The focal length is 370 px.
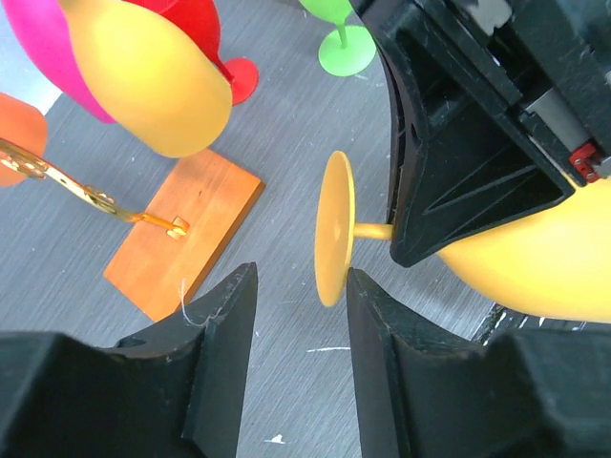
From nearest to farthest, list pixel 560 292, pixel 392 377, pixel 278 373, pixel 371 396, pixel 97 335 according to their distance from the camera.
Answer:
pixel 392 377 < pixel 371 396 < pixel 560 292 < pixel 278 373 < pixel 97 335

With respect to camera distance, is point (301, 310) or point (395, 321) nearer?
point (395, 321)

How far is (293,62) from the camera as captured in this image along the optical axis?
1.641ft

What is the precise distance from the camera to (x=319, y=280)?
200mm

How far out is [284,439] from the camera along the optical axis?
391 mm

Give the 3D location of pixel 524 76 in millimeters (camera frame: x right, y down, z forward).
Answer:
(67, -47, 113)

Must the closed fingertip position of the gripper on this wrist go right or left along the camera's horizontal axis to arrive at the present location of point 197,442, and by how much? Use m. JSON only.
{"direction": "left", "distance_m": 0.020}

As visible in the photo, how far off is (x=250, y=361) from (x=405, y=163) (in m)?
0.337

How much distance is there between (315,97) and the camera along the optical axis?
1.567 ft

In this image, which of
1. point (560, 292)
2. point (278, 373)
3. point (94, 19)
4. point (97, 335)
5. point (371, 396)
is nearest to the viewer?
point (371, 396)

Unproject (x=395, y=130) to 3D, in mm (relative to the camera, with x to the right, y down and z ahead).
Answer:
(39, -44, 163)

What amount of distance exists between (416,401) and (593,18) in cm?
10.9

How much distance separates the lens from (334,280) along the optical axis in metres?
0.175

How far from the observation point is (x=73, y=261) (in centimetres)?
52.3

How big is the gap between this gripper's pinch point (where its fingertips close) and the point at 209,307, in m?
0.056

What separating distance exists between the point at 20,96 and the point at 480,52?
0.724 meters

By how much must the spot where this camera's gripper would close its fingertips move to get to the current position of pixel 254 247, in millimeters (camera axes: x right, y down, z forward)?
(-59, 3, 303)

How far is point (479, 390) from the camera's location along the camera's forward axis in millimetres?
45

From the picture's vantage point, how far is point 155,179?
517mm

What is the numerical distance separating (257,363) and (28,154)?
294 mm

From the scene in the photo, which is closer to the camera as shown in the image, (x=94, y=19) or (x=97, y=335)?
(x=94, y=19)

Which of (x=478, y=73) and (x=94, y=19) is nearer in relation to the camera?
(x=478, y=73)

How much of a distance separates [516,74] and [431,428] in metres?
0.105

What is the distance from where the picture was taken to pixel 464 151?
138 millimetres

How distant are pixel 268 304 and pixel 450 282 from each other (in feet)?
0.653

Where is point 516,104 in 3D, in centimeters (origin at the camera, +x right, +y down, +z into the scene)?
(6.5, -3.9, 11.4)

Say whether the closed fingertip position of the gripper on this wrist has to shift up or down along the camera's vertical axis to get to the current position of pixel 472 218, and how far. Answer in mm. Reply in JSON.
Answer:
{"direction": "up", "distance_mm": 22}
